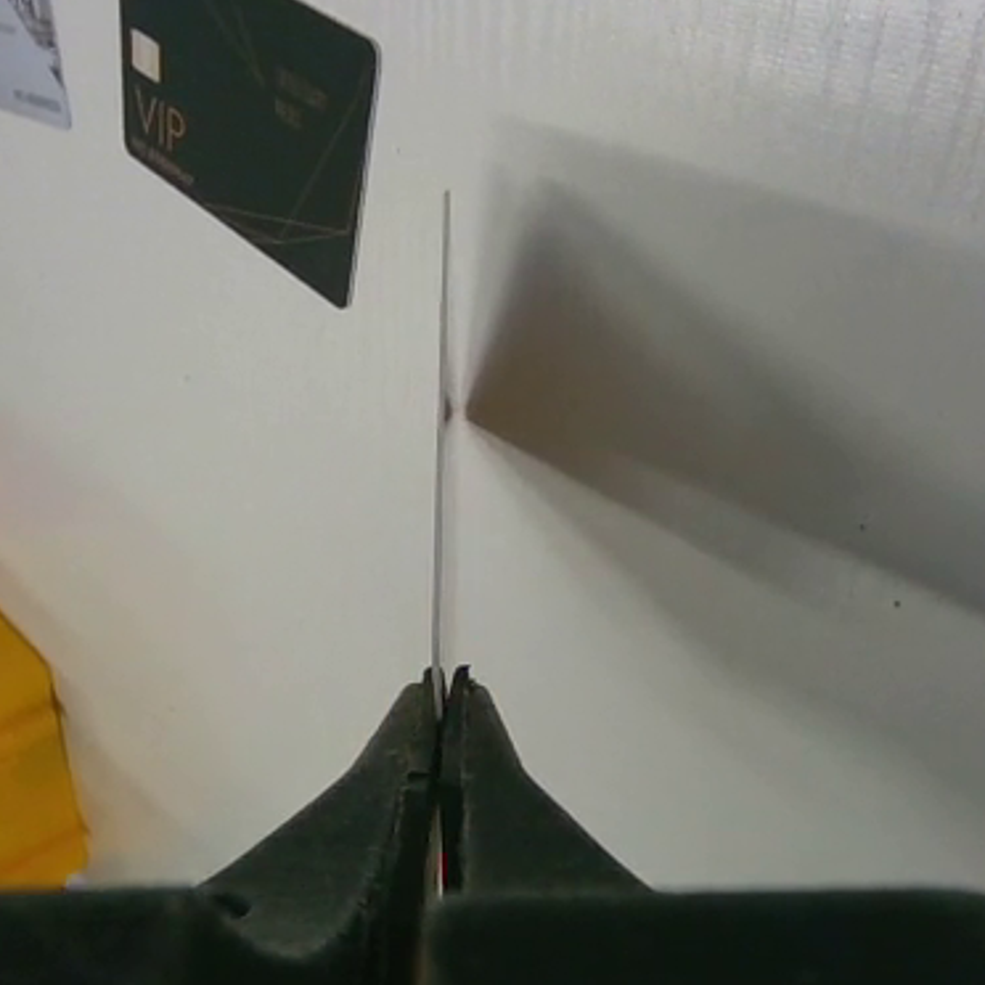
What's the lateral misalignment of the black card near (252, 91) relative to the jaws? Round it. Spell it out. left: four centimetres
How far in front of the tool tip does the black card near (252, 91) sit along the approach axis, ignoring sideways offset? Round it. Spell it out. thirteen centimetres
